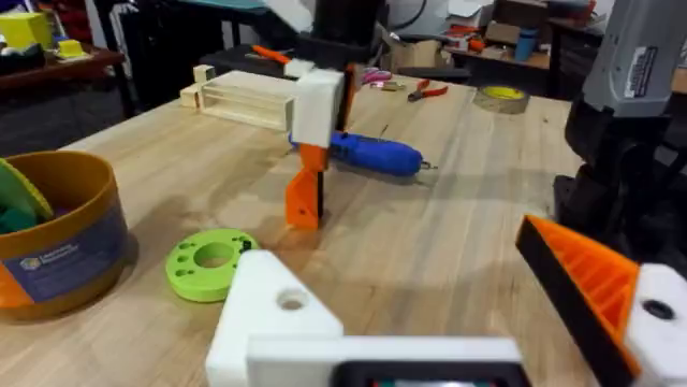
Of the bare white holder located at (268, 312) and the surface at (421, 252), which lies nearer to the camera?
bare white holder located at (268, 312)

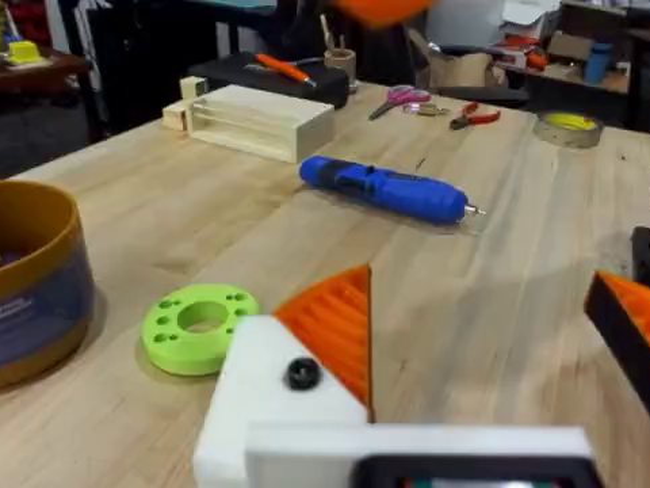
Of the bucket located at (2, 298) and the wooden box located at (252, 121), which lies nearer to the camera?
bucket

